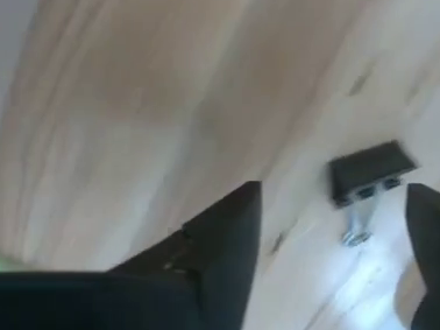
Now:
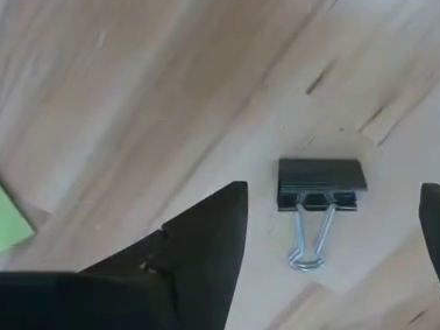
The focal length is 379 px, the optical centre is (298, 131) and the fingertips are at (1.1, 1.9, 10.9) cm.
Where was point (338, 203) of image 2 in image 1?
[385, 186]
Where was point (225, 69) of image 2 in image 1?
[270, 95]
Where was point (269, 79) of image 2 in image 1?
[314, 92]
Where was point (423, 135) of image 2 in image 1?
out of view
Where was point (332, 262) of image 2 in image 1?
[378, 230]
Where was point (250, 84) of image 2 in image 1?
[299, 101]
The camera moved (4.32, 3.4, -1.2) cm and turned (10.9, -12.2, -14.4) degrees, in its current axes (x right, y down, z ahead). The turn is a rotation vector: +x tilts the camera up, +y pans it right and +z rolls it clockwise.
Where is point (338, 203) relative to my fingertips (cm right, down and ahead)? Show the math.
In image 1: (385, 186)
Lens distortion: small
Without the rotation = (385, 186) rotated by (-10.9, 12.2, 14.4) degrees = (454, 303)
Parallax in x = 454 - 338 = 116 px
Pixels from centre = 454 - 298 = 156 px
Depth = (focal length * move right - pixels from centre * move ahead) / parallax = (379 * 4.32 - 156 * (-1.2)) / 116 = (1637.28 - (-187.2)) / 116 = 1824.48 / 116 = 15.7 cm
Right of the camera = (x - centre x) * depth / focal length = (338 - 298) * 15.7 / 379 = 1.7 cm
Down from the camera = (y - centre y) * depth / focal length = (203 - 131) * 15.7 / 379 = 3.0 cm
From the fingertips = (right, down, depth) - fingertips = (1.7, 3.0, 15.7) - (1.1, 1.9, 10.9) = (0.6, 1.1, 4.8) cm
Would closing now pinch that exact spot? no
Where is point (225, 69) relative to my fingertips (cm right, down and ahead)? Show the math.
In image 1: (270, 95)
Lens distortion: small
Without the rotation = (270, 95) rotated by (-10.9, 12.2, 14.4) degrees = (351, 171)
Parallax in x = 351 - 225 = 126 px
Pixels from centre = 351 - 298 = 53 px
Depth = (focal length * move right - pixels from centre * move ahead) / parallax = (379 * 4.32 - 53 * (-1.2)) / 126 = (1637.28 - (-63.6)) / 126 = 1700.88 / 126 = 13.5 cm
Right of the camera = (x - centre x) * depth / focal length = (225 - 298) * 13.5 / 379 = -2.6 cm
Down from the camera = (y - centre y) * depth / focal length = (69 - 131) * 13.5 / 379 = -2.2 cm
From the fingertips = (right, down, depth) - fingertips = (-2.6, -2.2, 13.5) - (1.1, 1.9, 10.9) = (-3.7, -4.1, 2.6) cm
Would closing now pinch that exact spot? no
